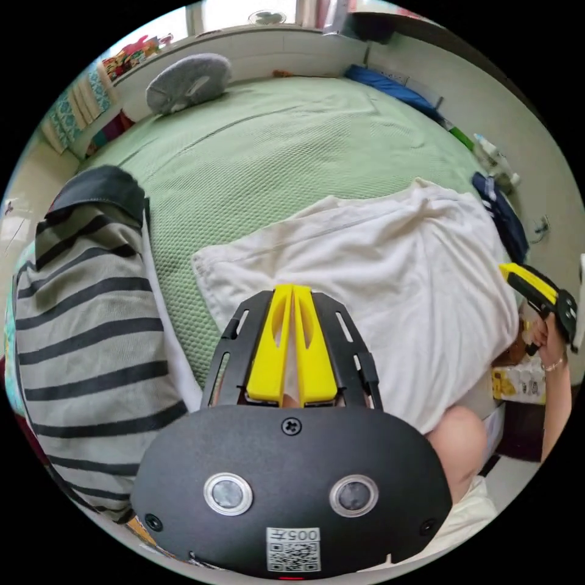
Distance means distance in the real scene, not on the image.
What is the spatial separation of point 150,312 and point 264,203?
0.196m

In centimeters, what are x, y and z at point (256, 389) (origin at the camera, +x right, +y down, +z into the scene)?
(-1.6, 3.8, 6.2)

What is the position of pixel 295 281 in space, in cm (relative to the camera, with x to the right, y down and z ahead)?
(-0.1, -1.6, 19.7)

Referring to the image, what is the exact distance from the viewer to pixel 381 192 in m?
0.229

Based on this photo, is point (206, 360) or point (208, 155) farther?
point (208, 155)

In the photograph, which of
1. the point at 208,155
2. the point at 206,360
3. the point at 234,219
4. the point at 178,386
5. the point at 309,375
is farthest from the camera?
the point at 208,155

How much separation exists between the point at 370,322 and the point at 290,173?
251 mm

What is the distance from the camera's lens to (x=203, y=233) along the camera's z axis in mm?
207

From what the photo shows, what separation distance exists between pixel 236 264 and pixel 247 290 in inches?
1.46

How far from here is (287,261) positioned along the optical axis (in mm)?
202

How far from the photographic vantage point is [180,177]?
9.09 inches

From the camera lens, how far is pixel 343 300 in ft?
0.644

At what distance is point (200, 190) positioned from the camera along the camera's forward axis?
223 mm

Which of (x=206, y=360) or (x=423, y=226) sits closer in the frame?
(x=206, y=360)

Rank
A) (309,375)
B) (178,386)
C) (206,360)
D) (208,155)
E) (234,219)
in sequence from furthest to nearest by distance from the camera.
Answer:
(208,155) → (234,219) → (206,360) → (178,386) → (309,375)

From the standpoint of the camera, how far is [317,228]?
0.209 metres

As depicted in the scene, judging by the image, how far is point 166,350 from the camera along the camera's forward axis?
0.123 m

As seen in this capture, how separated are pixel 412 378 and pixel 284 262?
222mm

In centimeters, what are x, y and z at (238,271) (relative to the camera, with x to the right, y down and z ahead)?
(-6.9, -2.8, 19.8)

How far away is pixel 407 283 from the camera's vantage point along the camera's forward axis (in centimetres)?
20.0

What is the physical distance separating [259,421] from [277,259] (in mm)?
178

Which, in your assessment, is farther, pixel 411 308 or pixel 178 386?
pixel 411 308

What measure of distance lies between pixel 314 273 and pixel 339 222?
0.081 meters
